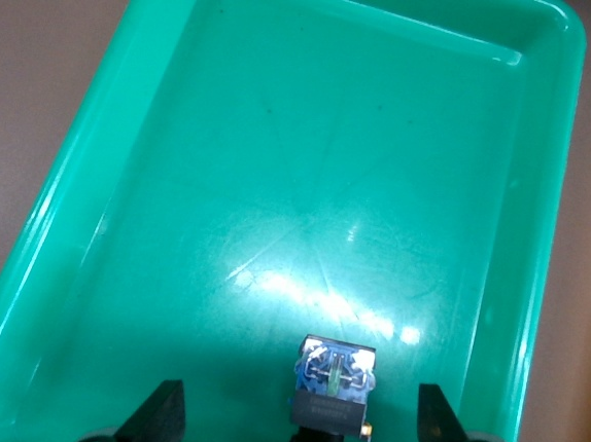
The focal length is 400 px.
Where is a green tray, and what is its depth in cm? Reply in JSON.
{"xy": [281, 170], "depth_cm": 22.9}
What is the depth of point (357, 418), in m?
0.178
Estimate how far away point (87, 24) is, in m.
0.241
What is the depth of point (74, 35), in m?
0.239
